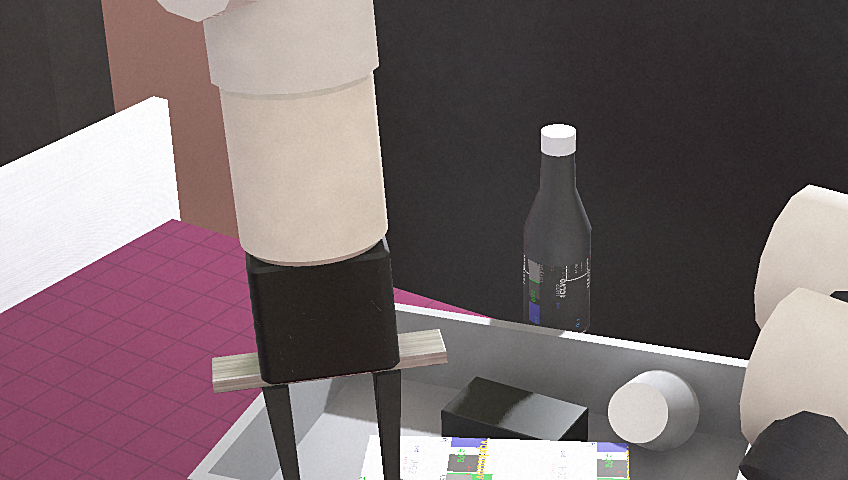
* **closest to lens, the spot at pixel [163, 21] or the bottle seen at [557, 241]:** The bottle seen at [557, 241].
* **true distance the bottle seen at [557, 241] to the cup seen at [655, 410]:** 0.21 m.
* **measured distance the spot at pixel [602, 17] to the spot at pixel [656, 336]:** 0.36 m.
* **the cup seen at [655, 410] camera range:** 1.24 m.
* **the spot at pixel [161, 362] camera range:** 1.50 m.
